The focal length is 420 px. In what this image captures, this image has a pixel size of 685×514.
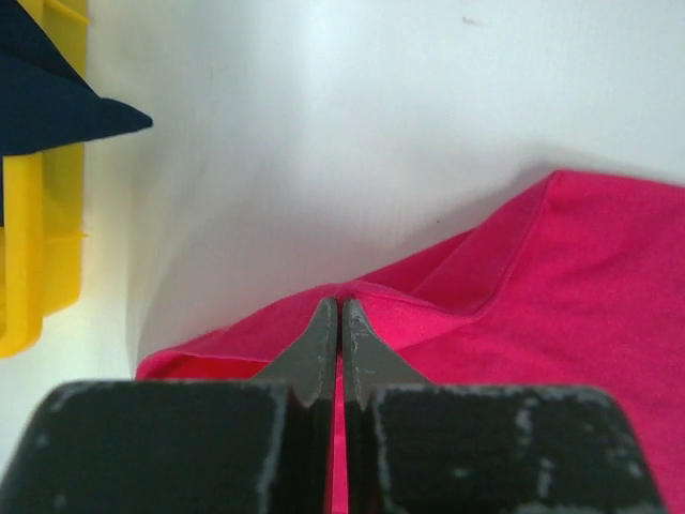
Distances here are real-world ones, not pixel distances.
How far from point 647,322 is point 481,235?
11.6cm

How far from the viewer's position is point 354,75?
0.239 meters

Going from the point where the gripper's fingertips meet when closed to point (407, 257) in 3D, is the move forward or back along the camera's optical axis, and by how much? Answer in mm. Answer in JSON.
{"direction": "forward", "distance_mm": 101}

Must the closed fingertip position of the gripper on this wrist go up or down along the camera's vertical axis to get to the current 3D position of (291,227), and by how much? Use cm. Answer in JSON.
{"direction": "up", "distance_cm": 3.7}

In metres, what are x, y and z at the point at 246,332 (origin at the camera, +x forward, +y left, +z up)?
(0.221, 0.052, -0.040)

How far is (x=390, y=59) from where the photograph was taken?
0.236 meters

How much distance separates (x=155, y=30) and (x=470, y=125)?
0.640 ft

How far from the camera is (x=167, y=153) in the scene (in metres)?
0.253

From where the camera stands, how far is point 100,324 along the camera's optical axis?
27.3 centimetres

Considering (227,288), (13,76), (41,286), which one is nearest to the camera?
(13,76)

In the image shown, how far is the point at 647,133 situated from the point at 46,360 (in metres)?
0.410

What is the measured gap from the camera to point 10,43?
0.180 metres

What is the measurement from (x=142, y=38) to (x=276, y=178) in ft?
0.377

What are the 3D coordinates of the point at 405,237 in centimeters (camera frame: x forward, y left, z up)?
(25.0, -3.8, 1.3)

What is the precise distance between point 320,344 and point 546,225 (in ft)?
0.634

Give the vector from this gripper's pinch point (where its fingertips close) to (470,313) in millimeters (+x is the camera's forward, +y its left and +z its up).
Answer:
(89, -76, -14)

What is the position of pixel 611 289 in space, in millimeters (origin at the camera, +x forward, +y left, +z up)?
(242, -162, -19)

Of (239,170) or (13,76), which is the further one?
(239,170)

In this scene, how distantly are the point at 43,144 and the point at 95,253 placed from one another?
0.089 meters

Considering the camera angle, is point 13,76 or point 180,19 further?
point 180,19

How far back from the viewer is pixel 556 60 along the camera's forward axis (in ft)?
0.757

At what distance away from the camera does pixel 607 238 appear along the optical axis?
239 millimetres

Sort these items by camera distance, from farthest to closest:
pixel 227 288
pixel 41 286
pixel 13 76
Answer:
pixel 227 288 > pixel 41 286 > pixel 13 76

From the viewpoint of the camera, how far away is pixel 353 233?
0.252 meters

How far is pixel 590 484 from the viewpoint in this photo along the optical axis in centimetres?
2.7

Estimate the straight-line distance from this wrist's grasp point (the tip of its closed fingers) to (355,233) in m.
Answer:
0.108

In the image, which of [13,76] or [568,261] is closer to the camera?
[13,76]
